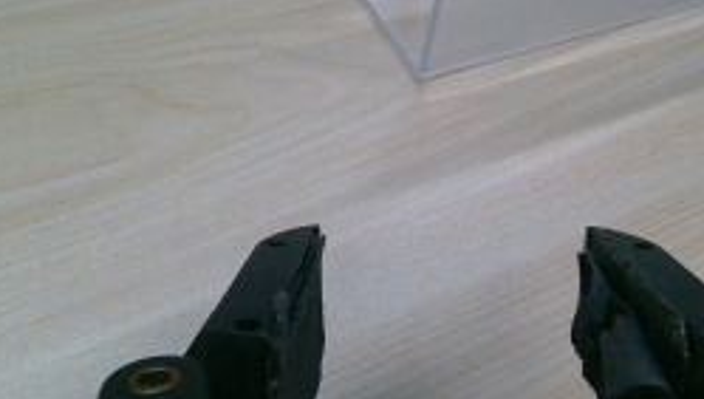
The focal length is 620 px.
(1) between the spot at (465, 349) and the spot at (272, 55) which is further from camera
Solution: The spot at (272, 55).
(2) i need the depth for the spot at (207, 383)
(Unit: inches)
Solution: Approximately 2.7 inches.
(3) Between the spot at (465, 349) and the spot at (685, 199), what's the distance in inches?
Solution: Approximately 3.2 inches.
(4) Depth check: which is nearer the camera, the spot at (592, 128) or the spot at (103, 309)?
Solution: The spot at (103, 309).
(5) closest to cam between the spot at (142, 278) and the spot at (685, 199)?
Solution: The spot at (142, 278).
